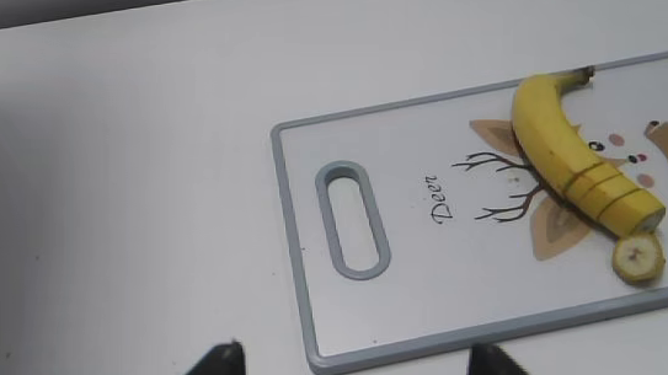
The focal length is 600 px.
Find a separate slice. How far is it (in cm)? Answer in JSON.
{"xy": [641, 258], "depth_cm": 37.3}
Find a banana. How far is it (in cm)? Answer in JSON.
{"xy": [564, 150], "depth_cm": 40.8}
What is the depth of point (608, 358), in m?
0.359
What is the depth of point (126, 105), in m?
0.519
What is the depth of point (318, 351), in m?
0.363
